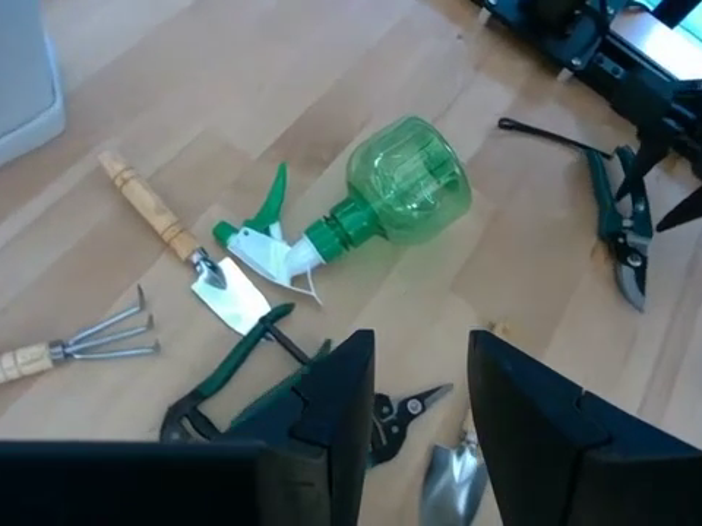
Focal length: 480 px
What is the depth gap between the gripper fingertips and the small trowel located at 189,250, along the approach direction only?
(A) 29.3 in (B) 8.5 in (C) 15.8 in (D) 4.6 in
B

Fingertips to the fork located at 35,355, what's the distance?
(A) 20.9 in (B) 11.0 in
B

Please report the left/right offset of the small trowel located at 189,250 from the gripper.
(A) left by 5.5 in (B) right by 5.5 in
A

